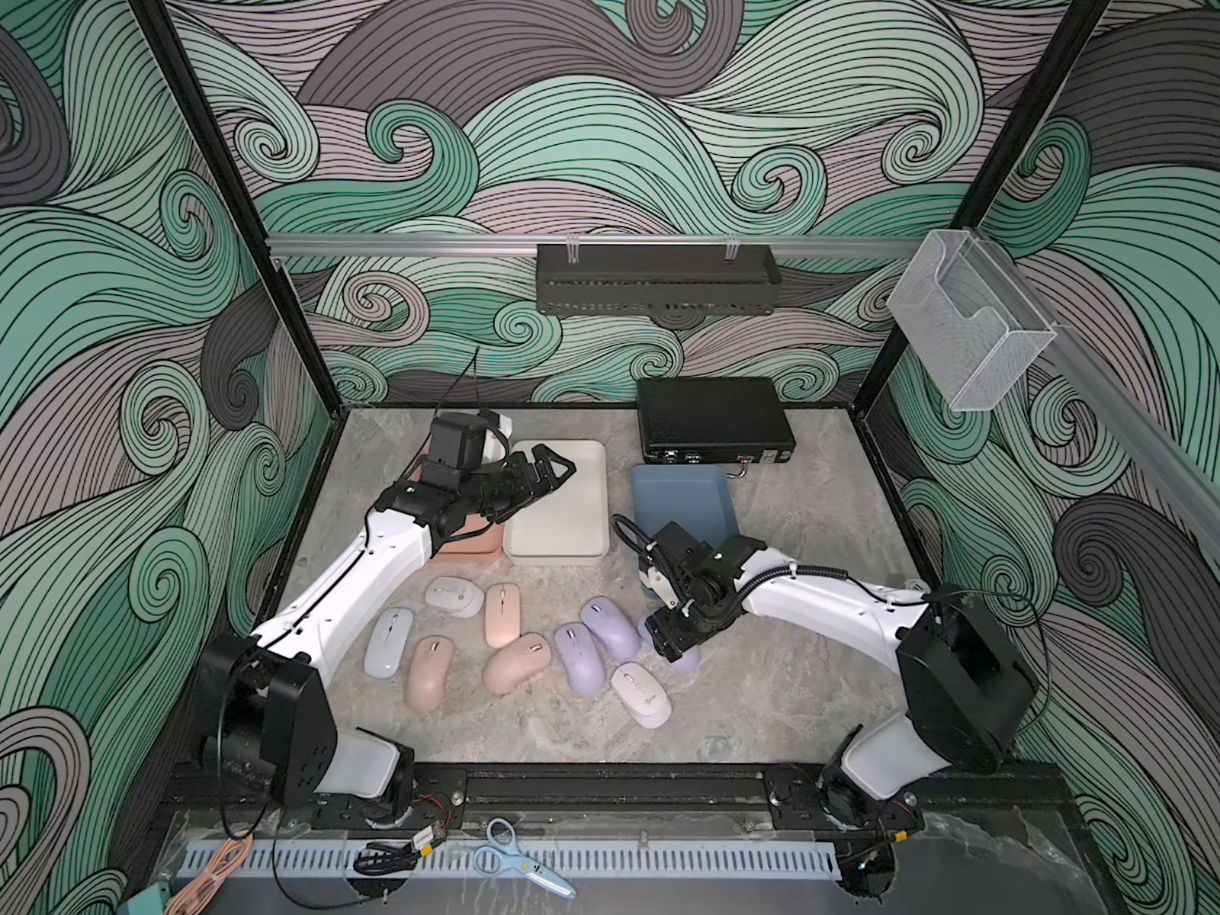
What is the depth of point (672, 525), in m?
0.72
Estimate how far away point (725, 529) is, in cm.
104.3
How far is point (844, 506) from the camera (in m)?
1.07
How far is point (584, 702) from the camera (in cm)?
83.7
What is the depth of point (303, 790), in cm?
44.3
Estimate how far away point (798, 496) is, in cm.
108.3
